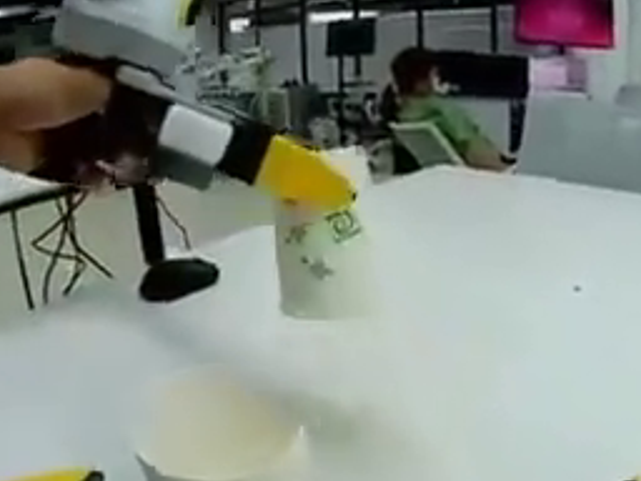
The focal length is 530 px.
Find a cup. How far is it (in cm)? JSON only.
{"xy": [324, 246], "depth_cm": 28.0}
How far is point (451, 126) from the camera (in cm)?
217.4
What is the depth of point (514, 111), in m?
4.37
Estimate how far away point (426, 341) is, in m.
0.49
